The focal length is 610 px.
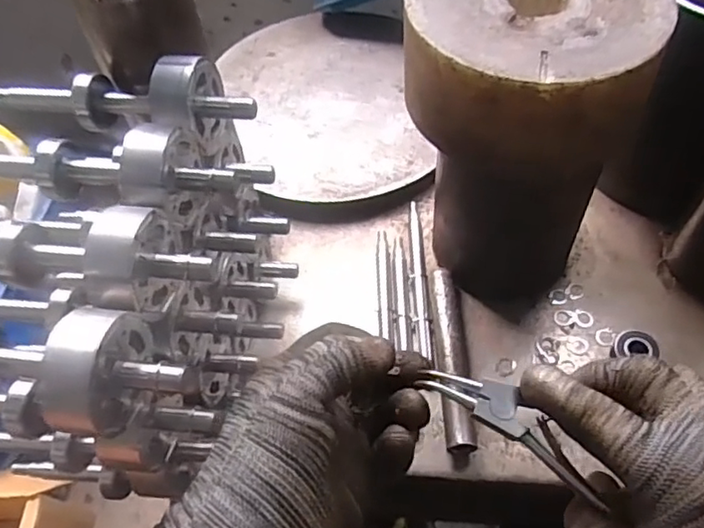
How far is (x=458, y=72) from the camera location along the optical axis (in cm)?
31.1

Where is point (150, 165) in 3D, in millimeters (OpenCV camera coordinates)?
(-94, -46, 294)

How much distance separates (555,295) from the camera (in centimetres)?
47.6

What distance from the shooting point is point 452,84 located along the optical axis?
316mm

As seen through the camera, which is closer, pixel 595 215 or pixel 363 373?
pixel 363 373

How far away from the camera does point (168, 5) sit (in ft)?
1.120

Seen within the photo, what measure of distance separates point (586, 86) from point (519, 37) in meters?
0.046

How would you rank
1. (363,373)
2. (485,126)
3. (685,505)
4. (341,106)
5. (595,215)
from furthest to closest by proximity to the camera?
1. (341,106)
2. (595,215)
3. (485,126)
4. (363,373)
5. (685,505)

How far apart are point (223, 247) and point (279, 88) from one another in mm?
303

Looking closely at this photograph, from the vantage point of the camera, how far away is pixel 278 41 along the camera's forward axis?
0.645 m

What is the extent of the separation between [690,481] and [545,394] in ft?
0.225

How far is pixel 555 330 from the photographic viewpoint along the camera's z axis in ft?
1.503

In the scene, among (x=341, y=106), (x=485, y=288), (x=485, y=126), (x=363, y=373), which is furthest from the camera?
(x=341, y=106)

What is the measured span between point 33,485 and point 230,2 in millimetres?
741

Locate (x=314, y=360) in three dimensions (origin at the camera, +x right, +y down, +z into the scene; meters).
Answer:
(-0.017, 0.045, 0.281)

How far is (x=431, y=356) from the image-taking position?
442 millimetres

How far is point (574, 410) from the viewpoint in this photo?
266mm

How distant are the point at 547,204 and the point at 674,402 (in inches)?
6.86

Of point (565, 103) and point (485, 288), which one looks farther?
point (485, 288)

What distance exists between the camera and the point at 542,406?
10.99 inches

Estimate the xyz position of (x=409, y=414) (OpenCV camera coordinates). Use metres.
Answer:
(0.029, 0.075, 0.297)

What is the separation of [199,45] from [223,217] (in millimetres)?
102
